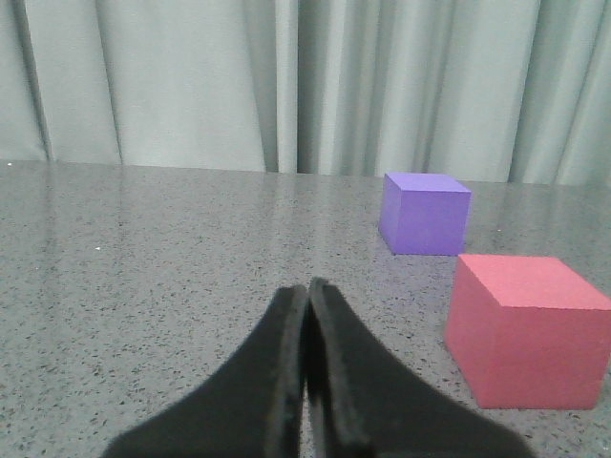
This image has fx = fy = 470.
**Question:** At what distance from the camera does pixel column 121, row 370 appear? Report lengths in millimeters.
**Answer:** 249mm

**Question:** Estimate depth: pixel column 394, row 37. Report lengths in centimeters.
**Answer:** 63.3cm

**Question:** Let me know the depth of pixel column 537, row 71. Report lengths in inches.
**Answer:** 25.9in

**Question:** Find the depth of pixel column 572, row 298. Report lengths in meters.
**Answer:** 0.230m

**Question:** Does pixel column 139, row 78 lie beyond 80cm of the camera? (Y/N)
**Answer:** N

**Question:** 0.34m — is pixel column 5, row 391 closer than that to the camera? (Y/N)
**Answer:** Y

